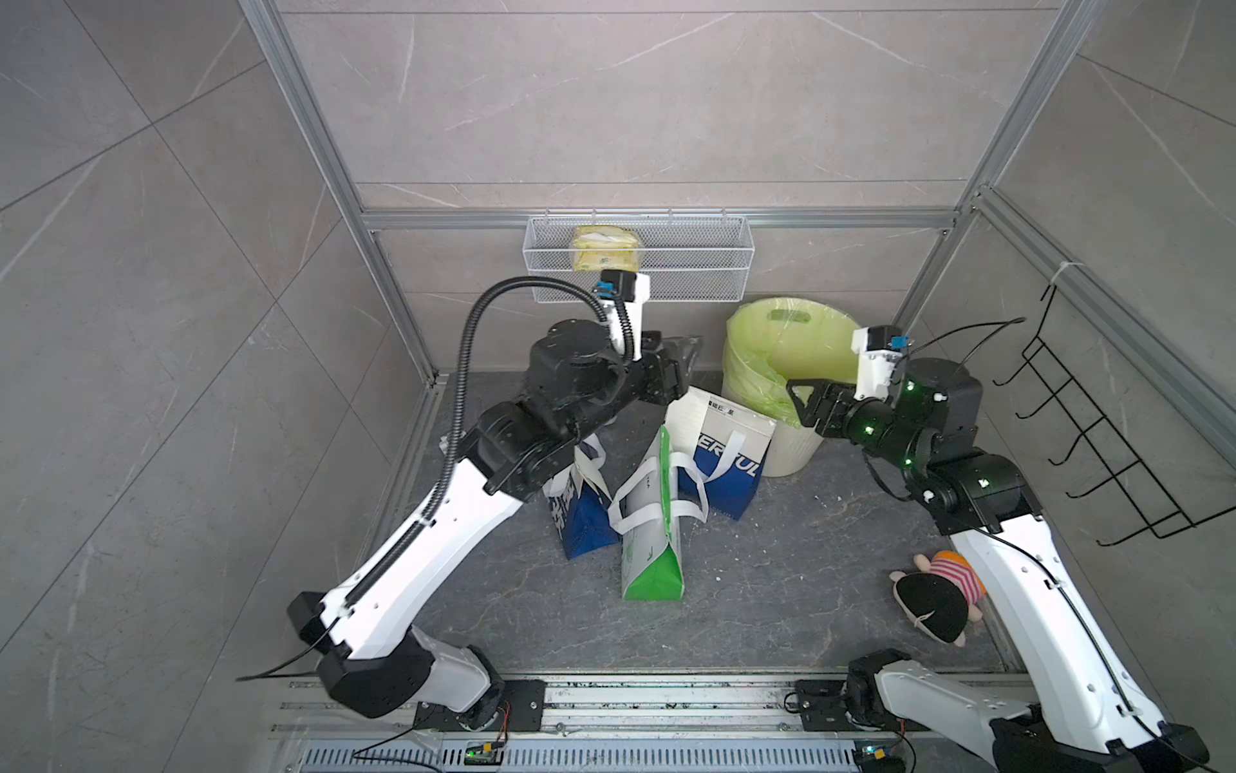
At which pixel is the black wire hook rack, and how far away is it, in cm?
(1117, 457), 66.4 cm
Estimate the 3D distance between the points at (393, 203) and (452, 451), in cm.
74.5
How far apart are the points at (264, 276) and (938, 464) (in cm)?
94.3
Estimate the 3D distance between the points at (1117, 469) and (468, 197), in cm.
114.1
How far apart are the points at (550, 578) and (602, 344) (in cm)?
62.6
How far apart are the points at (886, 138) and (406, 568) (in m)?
1.01
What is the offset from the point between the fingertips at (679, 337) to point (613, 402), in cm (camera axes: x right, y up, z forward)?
-7.8, -8.3, -10.5
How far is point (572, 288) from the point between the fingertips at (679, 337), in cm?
17.5
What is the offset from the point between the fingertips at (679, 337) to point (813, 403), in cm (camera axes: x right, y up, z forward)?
16.8, -8.3, 0.3
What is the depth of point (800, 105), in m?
0.80
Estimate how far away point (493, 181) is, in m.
0.90
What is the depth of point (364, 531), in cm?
100.0
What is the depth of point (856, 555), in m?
0.92
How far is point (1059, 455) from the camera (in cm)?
72.3
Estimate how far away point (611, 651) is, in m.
0.81
